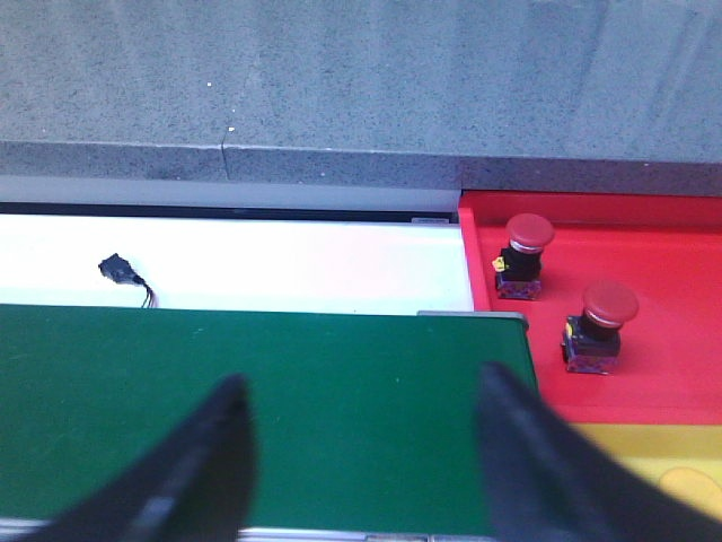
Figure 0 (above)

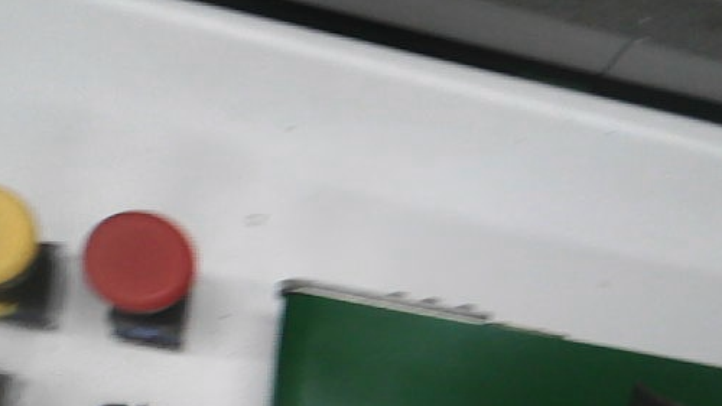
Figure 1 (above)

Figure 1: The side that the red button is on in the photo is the left.
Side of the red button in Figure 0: right.
